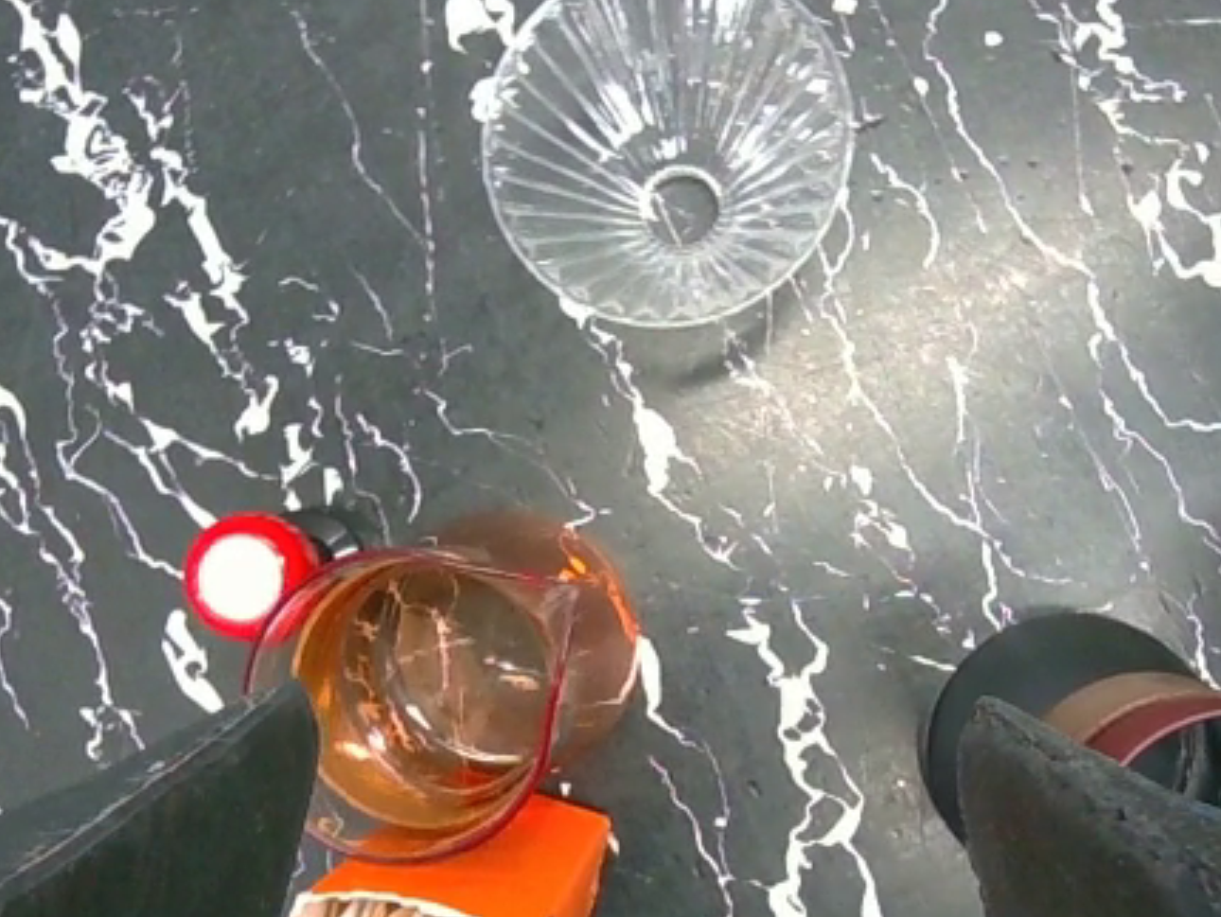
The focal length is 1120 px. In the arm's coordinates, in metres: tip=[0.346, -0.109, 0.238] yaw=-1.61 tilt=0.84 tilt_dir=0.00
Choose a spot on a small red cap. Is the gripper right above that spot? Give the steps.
Small red cap: at (251, 560)
Spot straight below the gripper: (672, 609)
Offset right in the image ≈ -0.114 m
Offset up in the image ≈ 0.018 m
Image right, in the arm's axes = (cos(yaw), sin(yaw)) = (cos(-1.61), sin(-1.61)) = (-0.039, -0.999)
Image up, in the arm's axes = (-sin(yaw), cos(yaw)) = (0.999, -0.039)
Move = offset right × image right + offset up × image up = -0.114 × (-0.039, -0.999) + 0.018 × (0.999, -0.039) = (0.022, 0.113) m
Target = tip + move = (0.346, -0.109) + (0.022, 0.113) = (0.368, 0.004) m
Length of the move = √(0.022² + 0.113²) = 0.115 m
Lined up (within 0.02 m)? 0.115 ≥ 0.02, so no
